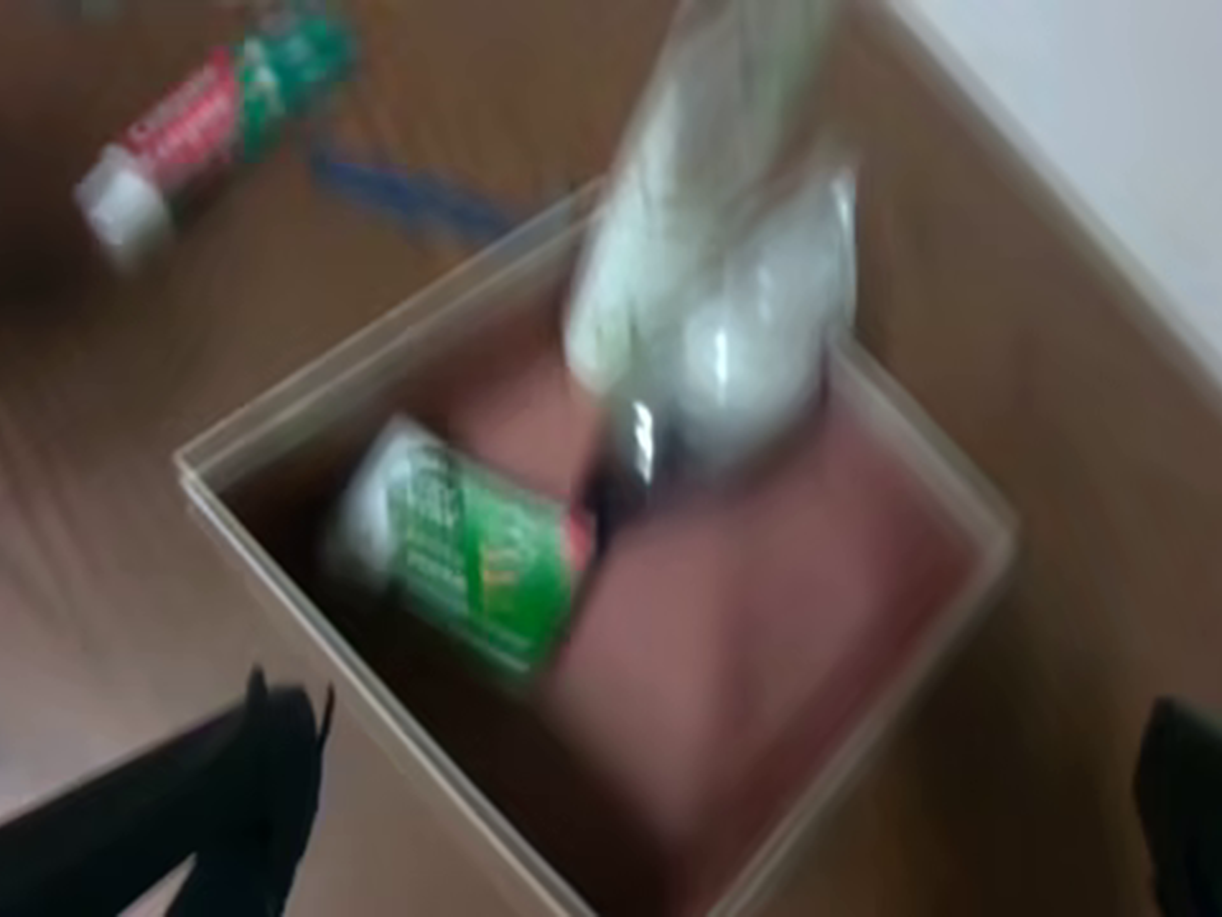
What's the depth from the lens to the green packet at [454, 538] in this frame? roughly 29.3 cm
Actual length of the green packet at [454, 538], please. roughly 9.1 cm
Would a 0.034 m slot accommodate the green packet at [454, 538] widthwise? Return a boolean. false
